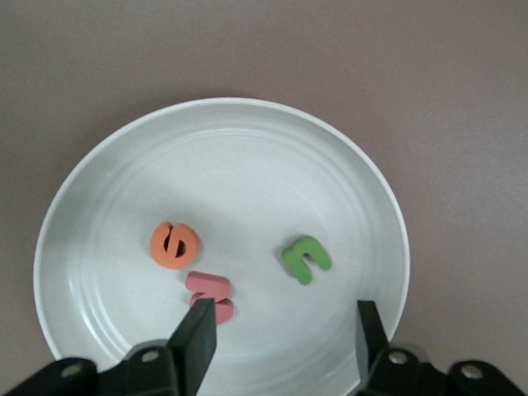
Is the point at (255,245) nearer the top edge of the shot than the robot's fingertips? Yes.
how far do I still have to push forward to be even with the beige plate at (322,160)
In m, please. 0.071 m.
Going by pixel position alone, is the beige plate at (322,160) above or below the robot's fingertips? Above.
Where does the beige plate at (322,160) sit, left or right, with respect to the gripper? Right.
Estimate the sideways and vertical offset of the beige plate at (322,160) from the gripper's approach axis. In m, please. 0.016 m to the right, 0.061 m up.
